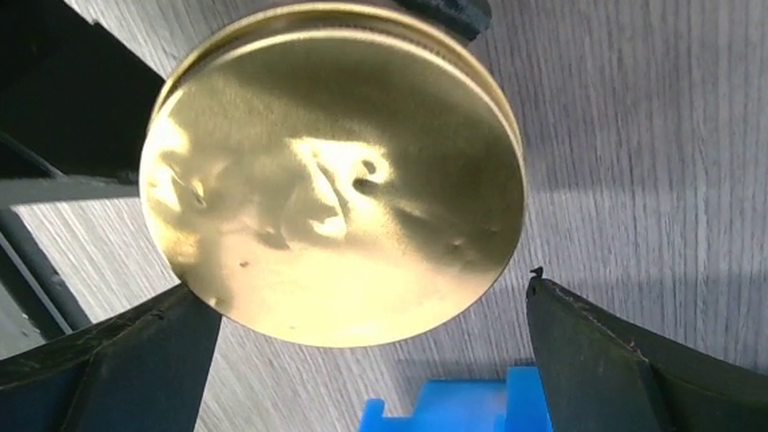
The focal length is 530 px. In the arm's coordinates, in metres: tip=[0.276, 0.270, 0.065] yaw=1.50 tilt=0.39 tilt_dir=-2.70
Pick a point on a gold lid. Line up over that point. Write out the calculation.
Gold lid: pixel (331, 162)
Going straight down, the gripper lands at: (372, 288)
Error right in the image ≈ -0.003 m
Error up in the image ≈ 0.049 m
Image right, in the arm's axes = (cos(yaw), sin(yaw)) = (cos(1.50), sin(1.50)) = (0.071, 0.997)
Image up, in the arm's axes = (-sin(yaw), cos(yaw)) = (-0.997, 0.071)
Move = error right × image right + error up × image up = -0.003 × (0.071, 0.997) + 0.049 × (-0.997, 0.071) = (-0.049, 0.000) m
Goal = tip + move = (0.276, 0.270) + (-0.049, 0.000) = (0.227, 0.270) m
Length of the move = √((-0.049)² + 0.000²) = 0.049 m
Lined up already (within 0.02 m)? 0.049 ≥ 0.02, so no
